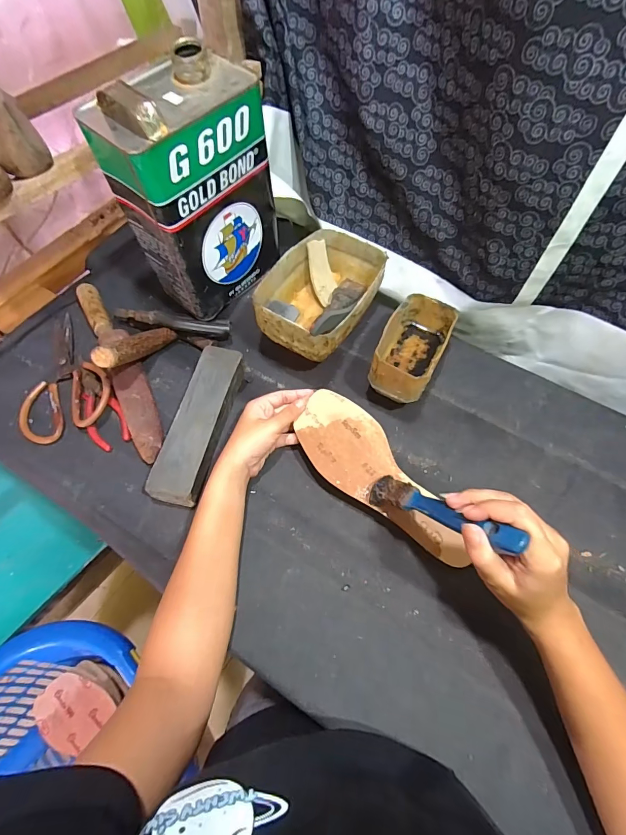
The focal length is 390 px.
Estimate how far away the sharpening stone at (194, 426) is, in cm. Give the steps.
Edges: (225, 348), (166, 503)
Actual span parallel to the image plane ≈ 19.8 cm
Span in the image = √((225 - 166)² + (503 - 348)²) = 166 px
Depth = focal length × actual span / span in the image = 390 × 19.8 / 166 = 46.5 cm
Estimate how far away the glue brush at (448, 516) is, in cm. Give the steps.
Edges: (373, 487), (528, 547)
Actual span parallel to the image plane ≈ 14.3 cm
Span in the image = √((528 - 373)² + (547 - 487)²) = 166 px
Depth = focal length × actual span / span in the image = 390 × 14.3 / 166 = 33.6 cm
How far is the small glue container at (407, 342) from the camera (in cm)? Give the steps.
Edges: (433, 299), (387, 398)
Actual span parallel to the image plane ≈ 13.9 cm
Span in the image = √((433 - 387)² + (398 - 299)²) = 109 px
Depth = focal length × actual span / span in the image = 390 × 13.9 / 109 = 49.7 cm
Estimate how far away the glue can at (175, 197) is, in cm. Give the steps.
Edges: (150, 66), (259, 279)
Actual span parallel to the image plane ≈ 29.5 cm
Span in the image = √((259 - 150)² + (279 - 66)²) = 239 px
Depth = focal length × actual span / span in the image = 390 × 29.5 / 239 = 48.1 cm
